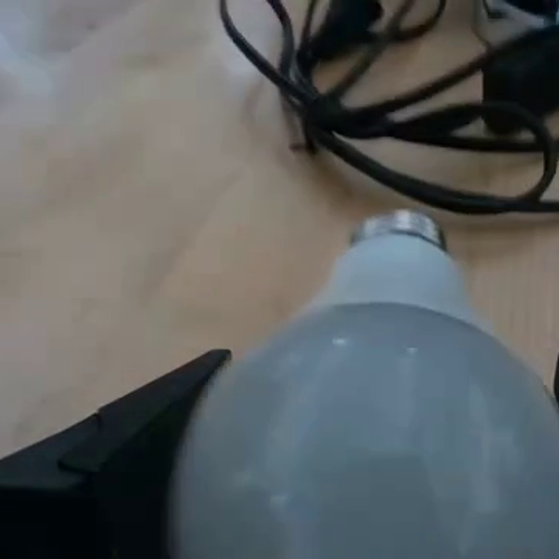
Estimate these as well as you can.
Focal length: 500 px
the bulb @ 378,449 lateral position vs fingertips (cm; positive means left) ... 0.6
